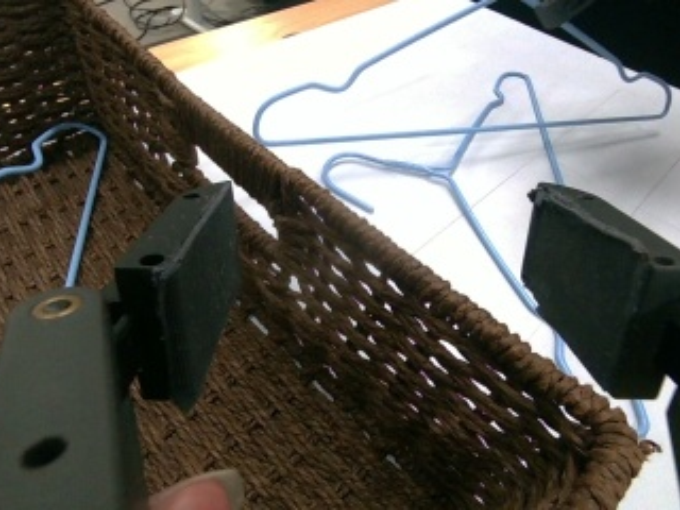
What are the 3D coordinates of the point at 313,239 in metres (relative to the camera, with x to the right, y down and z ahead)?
(-0.011, -0.007, 0.193)

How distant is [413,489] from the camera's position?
21.3 cm

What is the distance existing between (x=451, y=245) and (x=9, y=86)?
12.30 inches

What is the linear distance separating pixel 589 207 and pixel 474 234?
242mm

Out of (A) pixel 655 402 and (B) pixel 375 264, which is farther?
(A) pixel 655 402

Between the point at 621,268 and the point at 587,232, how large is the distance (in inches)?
0.47

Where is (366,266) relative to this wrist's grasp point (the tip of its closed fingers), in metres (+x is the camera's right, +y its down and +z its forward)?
(0.002, 0.009, 0.067)

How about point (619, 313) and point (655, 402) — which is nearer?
point (619, 313)

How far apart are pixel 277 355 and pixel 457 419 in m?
0.116

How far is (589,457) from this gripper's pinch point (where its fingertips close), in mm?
82

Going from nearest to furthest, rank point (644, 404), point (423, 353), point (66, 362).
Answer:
point (66, 362) < point (423, 353) < point (644, 404)

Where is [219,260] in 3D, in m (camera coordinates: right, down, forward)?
(-0.026, 0.001, 0.101)

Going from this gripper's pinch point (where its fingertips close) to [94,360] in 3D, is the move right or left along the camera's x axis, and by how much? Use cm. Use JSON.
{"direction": "left", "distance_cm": 4.1}

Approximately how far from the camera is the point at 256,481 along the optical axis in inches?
8.30

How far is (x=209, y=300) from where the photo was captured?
0.094 m

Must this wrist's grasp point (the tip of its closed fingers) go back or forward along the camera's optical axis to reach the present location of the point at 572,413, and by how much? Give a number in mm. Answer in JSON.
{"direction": "forward", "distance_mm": 18}

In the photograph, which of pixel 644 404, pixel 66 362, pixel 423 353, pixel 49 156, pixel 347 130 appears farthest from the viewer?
pixel 347 130

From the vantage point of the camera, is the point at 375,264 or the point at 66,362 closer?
the point at 66,362

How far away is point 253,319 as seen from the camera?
0.878 ft

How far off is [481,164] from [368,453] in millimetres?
264

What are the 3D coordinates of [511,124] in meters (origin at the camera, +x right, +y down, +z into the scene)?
(0.164, -0.125, 0.437)

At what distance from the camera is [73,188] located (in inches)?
12.71

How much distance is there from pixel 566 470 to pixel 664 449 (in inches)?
6.43

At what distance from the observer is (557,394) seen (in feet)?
0.417

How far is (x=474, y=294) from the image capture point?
0.977ft

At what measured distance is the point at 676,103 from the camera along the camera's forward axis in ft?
1.595

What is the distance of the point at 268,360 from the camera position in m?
0.252
